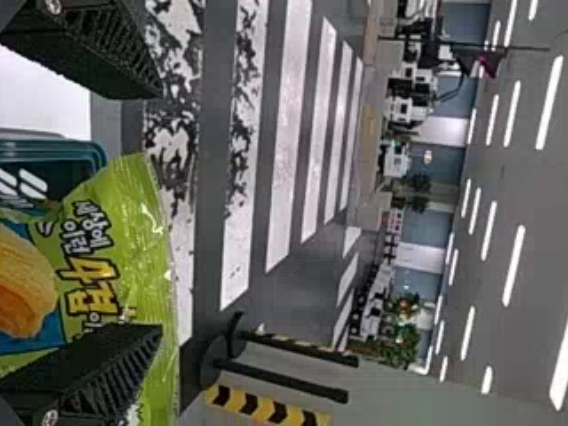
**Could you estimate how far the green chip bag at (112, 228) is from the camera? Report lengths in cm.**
It's 18.6cm away.

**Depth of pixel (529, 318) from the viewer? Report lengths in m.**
4.621m.

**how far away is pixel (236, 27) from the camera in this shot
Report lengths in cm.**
Roughly 214.0cm from the viewpoint.

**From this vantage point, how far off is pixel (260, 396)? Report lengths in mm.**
Somewhere near 2395mm.

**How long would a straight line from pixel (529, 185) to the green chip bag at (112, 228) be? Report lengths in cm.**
approx 651.8cm

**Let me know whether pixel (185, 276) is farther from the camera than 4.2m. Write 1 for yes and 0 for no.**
0

